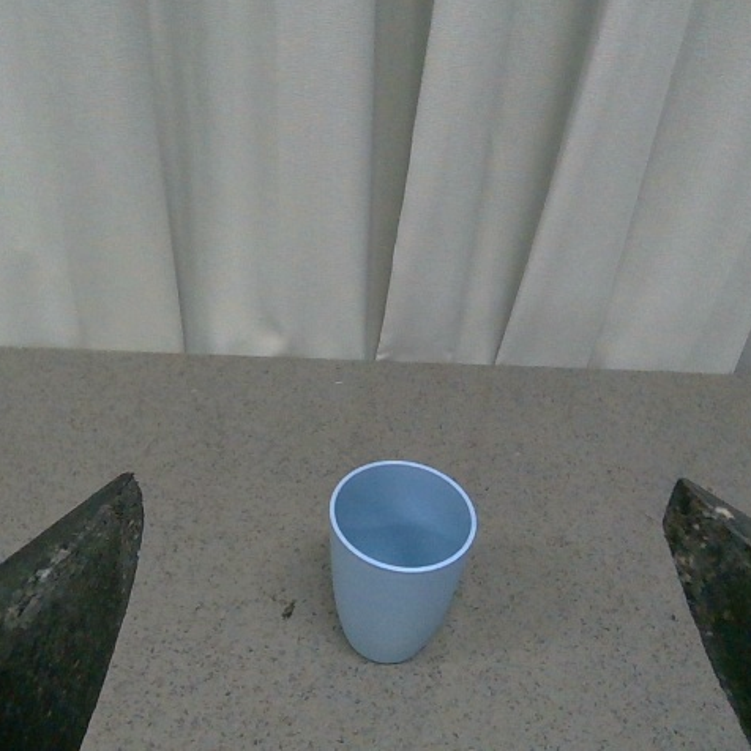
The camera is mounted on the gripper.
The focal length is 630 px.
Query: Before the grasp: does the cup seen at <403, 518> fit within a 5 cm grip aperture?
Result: Nope.
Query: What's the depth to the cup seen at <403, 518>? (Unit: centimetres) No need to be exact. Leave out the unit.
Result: 39
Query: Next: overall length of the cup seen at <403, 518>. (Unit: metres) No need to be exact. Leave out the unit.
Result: 0.11
